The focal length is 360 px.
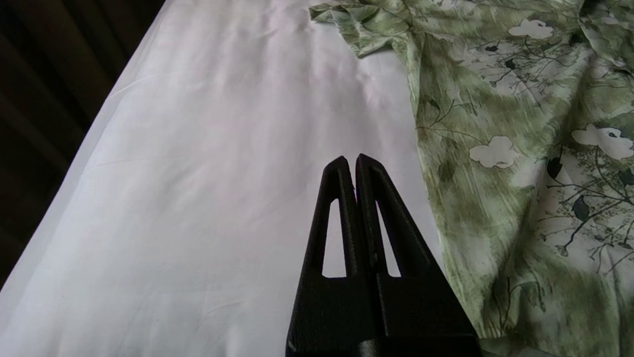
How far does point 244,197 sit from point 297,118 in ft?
0.377

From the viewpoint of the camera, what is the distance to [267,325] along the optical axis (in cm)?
27.9

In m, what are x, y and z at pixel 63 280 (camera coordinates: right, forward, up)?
(-0.214, 0.304, -0.086)

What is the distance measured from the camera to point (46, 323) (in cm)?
27.9

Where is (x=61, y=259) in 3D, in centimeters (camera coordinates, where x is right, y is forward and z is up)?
(-22.3, 31.4, -7.0)

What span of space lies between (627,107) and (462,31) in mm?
224

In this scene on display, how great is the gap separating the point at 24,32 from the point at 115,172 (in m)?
0.989

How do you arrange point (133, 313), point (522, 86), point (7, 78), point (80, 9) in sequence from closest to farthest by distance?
point (133, 313)
point (522, 86)
point (7, 78)
point (80, 9)

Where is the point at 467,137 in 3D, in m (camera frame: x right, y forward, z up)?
(0.150, 0.360, 0.041)

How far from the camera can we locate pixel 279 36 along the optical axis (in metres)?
0.533

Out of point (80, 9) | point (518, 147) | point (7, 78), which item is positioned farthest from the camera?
point (80, 9)

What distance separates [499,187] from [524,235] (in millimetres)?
46

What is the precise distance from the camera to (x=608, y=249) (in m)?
0.272

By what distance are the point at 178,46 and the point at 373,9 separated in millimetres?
283

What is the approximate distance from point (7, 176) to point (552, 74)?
1.237 meters

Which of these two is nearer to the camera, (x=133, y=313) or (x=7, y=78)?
(x=133, y=313)

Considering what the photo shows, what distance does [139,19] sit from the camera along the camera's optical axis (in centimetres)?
149.3

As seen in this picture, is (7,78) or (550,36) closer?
(550,36)

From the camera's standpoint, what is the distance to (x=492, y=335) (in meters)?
0.236

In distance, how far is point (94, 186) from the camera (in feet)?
1.167

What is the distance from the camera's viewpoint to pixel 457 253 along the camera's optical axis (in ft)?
0.902

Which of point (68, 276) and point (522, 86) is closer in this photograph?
point (68, 276)

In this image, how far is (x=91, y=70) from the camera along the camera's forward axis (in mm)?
1168
